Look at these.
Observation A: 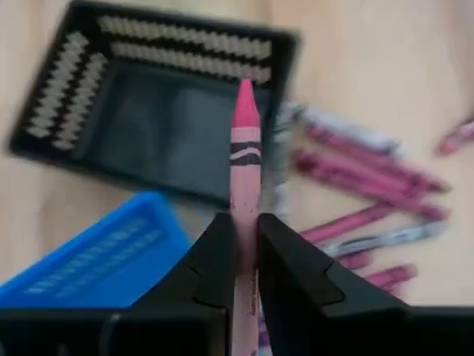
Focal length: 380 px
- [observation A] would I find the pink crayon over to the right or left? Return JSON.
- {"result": "right"}
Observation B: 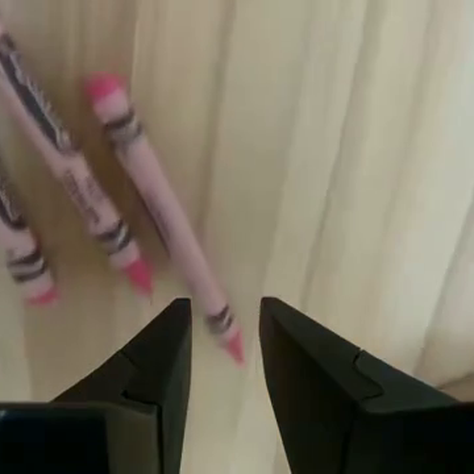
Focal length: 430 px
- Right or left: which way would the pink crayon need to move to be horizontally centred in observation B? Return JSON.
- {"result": "right"}
